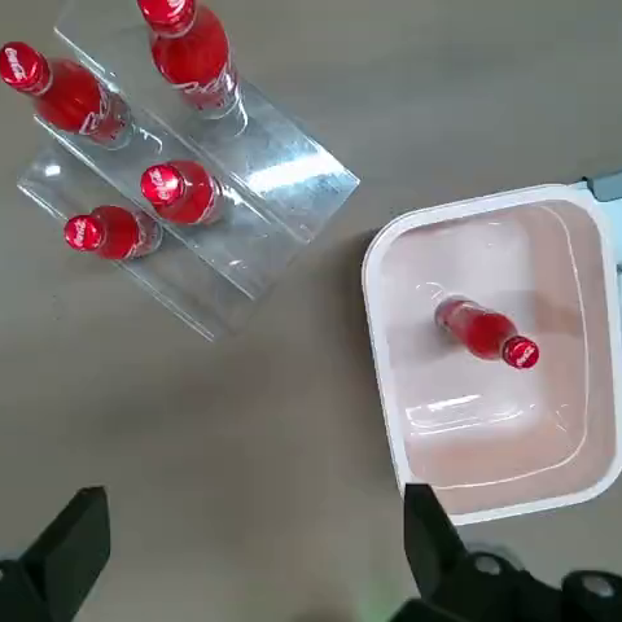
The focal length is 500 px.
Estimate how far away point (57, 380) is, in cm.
63.7
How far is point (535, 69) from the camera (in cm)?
56.7
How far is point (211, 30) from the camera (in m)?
0.305
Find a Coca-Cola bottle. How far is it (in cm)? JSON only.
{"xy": [184, 195], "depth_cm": 33.7}
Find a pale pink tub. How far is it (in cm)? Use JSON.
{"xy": [507, 441], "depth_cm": 63.1}
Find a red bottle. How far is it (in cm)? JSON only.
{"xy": [189, 42], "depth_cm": 29.5}
